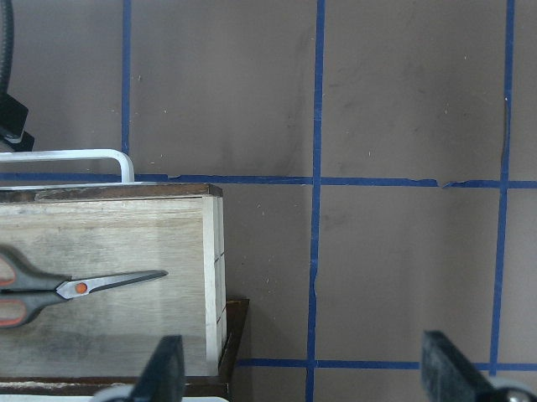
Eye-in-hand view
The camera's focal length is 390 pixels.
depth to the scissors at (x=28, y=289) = 37 cm
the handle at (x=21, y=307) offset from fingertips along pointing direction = 20 cm
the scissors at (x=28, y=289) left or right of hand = Left
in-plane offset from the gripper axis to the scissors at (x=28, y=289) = Left 25 cm, then down 5 cm
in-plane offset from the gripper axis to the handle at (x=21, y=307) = Left 25 cm, then down 6 cm
